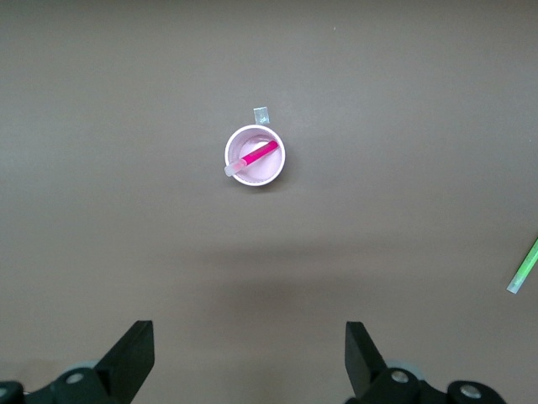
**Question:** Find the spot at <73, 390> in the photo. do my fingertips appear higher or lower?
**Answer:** Higher.

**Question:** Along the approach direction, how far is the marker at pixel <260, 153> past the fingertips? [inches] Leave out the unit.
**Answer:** 14.5

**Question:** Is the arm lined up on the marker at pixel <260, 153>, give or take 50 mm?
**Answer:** Nope.

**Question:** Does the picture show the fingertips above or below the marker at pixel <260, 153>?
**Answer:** Below.

